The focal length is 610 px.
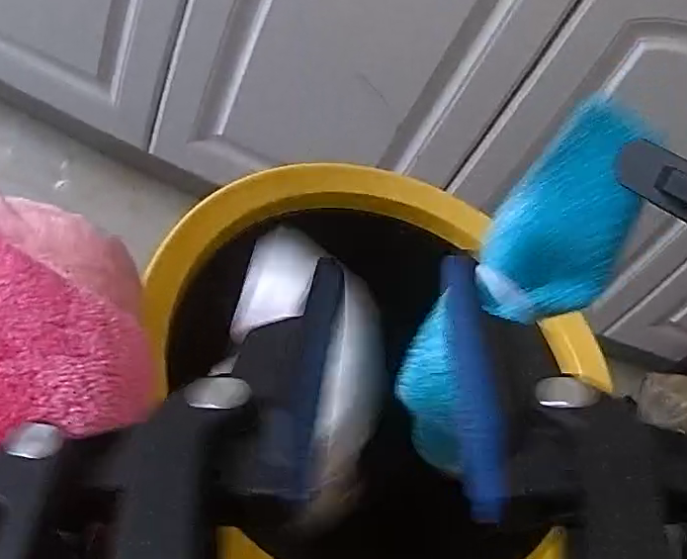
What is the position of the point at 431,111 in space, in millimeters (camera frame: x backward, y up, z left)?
(-701, 199, -105)

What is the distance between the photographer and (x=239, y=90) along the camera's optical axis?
0.728 metres

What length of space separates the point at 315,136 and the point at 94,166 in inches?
15.54

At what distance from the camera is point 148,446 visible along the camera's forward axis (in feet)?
0.249

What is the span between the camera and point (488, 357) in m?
0.090

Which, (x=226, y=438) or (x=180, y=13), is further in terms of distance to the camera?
(x=180, y=13)

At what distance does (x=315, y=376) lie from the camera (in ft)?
0.308

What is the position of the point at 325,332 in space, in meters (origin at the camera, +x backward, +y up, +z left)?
(-0.103, -0.009, 0.003)

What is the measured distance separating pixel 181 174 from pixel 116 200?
0.124m

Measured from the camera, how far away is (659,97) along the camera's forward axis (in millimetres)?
625

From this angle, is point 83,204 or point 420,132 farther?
point 83,204

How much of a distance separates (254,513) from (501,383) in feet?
0.125

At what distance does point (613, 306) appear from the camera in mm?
927

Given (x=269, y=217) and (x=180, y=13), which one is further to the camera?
(x=180, y=13)

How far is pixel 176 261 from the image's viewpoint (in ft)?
0.955

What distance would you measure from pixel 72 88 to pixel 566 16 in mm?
664

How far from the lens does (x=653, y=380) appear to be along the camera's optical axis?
92.7 centimetres

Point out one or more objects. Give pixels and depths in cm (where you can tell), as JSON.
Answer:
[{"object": "fuzzy turquoise cloth", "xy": [573, 209]}, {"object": "yellow-rimmed bin", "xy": [346, 189], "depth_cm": 36.6}]
